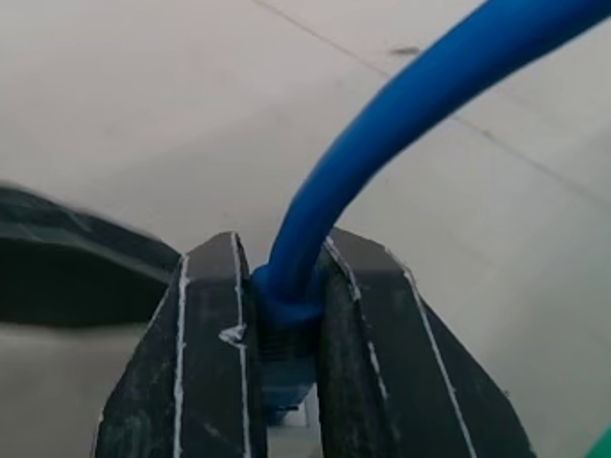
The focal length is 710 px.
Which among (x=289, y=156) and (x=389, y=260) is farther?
(x=289, y=156)

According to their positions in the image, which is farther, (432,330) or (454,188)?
(454,188)

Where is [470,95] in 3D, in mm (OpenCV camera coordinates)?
(14, -11, 62)

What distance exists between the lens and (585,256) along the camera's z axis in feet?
0.58

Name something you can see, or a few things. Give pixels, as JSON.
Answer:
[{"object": "blue cable", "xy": [507, 18]}]

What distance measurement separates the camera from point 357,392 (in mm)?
67

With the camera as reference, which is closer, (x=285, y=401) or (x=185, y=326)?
(x=185, y=326)

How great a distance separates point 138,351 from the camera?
0.236 feet

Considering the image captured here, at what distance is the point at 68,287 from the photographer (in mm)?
108

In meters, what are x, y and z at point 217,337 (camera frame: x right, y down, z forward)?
(-0.009, 0.011, 0.071)

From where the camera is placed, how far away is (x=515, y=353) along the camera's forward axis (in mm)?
156

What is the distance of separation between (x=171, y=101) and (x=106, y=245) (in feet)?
0.39

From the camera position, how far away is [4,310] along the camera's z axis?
0.367 feet

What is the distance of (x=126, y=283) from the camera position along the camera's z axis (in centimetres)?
10.7

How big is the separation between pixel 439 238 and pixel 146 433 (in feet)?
0.41

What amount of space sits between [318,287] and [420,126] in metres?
0.03

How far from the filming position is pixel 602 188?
192 millimetres

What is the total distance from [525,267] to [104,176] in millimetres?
109
